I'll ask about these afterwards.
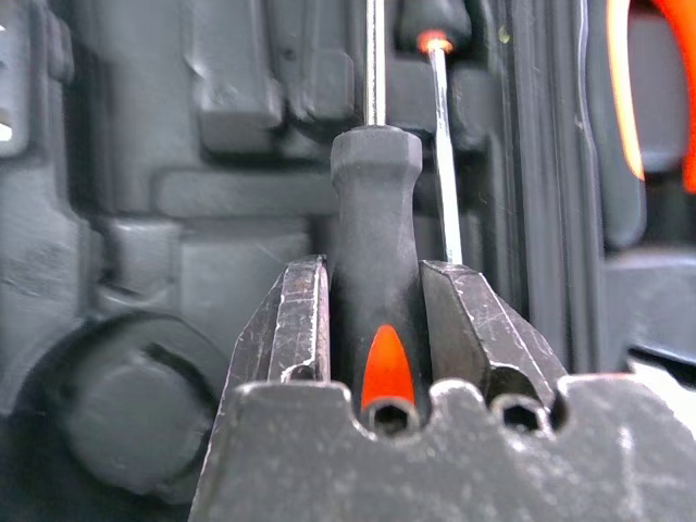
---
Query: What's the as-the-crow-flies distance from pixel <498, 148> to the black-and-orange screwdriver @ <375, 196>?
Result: ~47 mm
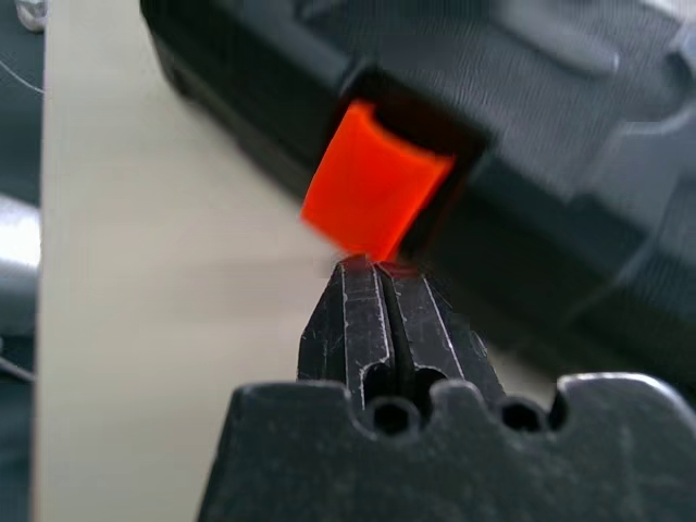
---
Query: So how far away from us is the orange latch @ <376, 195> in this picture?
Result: ~107 mm
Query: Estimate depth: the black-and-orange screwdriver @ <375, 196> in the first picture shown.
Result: ~91 mm
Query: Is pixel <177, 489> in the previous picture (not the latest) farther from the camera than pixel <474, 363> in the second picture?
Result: Yes
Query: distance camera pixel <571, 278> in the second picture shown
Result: ~98 mm
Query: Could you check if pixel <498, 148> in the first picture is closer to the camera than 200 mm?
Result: Yes
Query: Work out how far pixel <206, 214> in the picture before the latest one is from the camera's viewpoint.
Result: ~110 mm
